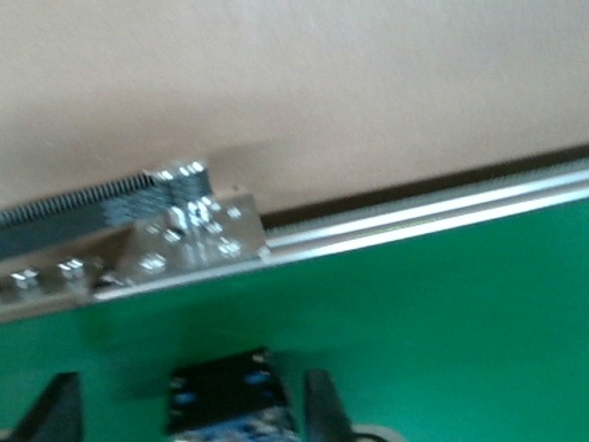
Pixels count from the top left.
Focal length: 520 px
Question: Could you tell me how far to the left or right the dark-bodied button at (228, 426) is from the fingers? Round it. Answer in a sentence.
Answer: Taken left-right from the claw, the dark-bodied button at (228, 426) is located 1 cm to the right.

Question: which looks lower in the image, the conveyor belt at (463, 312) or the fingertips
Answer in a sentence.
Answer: In the image, the fingertips appear lower than the conveyor belt at (463, 312).

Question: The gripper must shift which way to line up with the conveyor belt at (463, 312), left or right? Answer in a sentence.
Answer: With respect to the fingers, the conveyor belt at (463, 312) is located on the right.

